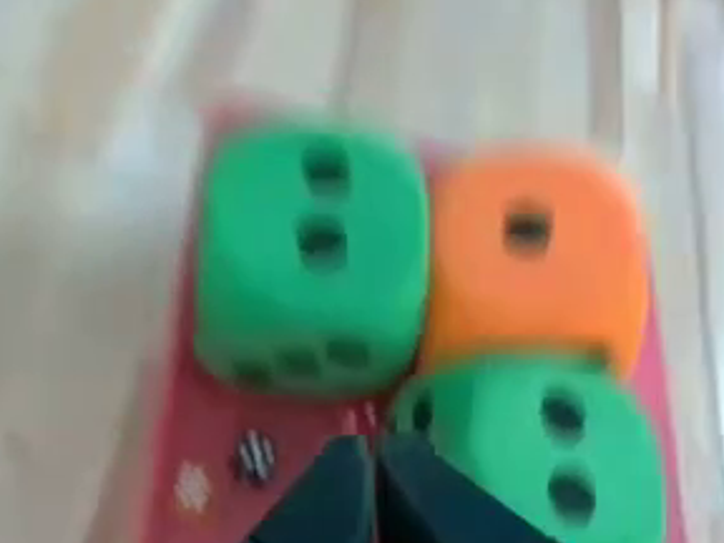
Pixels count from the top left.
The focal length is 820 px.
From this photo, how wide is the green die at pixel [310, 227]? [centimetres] I'd say 7.4 centimetres.
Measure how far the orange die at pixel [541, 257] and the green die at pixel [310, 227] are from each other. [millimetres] roughly 78 millimetres
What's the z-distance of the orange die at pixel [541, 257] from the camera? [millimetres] Approximately 272 millimetres.
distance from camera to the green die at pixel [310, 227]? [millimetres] That's 266 millimetres.
